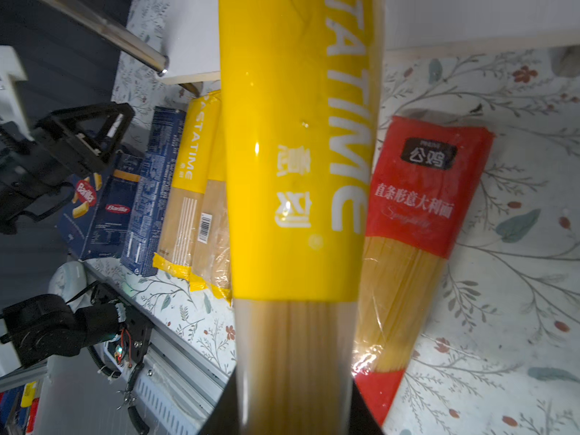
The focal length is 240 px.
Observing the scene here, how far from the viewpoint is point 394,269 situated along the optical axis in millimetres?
215

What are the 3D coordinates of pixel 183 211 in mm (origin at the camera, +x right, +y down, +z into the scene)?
(-163, -9, 379)

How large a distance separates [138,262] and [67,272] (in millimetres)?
293

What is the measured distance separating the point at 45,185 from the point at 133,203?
14.4 cm

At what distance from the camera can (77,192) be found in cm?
48.3

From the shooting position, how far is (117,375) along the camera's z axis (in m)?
0.474

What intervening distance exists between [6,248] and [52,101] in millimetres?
329

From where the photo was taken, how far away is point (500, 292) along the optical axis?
0.196 meters

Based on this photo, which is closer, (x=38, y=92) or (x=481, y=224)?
(x=481, y=224)

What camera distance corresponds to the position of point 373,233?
22.7 centimetres

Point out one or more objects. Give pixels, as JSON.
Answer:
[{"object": "bag", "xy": [295, 169]}]

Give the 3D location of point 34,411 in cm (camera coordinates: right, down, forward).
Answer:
(-67.4, 48.0, 66.2)

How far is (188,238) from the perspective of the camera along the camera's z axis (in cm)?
37.4

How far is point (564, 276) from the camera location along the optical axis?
0.583ft

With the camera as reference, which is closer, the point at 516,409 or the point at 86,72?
the point at 516,409

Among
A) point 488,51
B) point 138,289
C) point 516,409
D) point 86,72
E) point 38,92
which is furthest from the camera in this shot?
point 86,72

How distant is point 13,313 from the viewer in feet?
1.193

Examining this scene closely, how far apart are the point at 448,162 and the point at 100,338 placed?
0.574 metres
